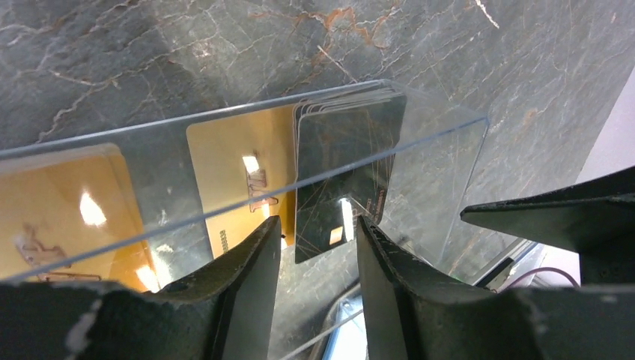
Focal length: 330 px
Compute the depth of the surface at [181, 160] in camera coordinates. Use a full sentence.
As far as I can tell, the surface at [181, 160] is 13.5 cm from the camera.
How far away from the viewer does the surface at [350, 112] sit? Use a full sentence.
As far as I can tell, the surface at [350, 112] is 17.0 cm from the camera.
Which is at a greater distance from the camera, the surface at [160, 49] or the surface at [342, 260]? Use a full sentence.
Checking the surface at [160, 49] against the surface at [342, 260], the farther from the camera turns out to be the surface at [342, 260].
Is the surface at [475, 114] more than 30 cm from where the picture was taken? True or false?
false
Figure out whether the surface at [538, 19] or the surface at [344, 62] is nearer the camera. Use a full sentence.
Checking the surface at [344, 62] against the surface at [538, 19], the one with less depth is the surface at [344, 62].
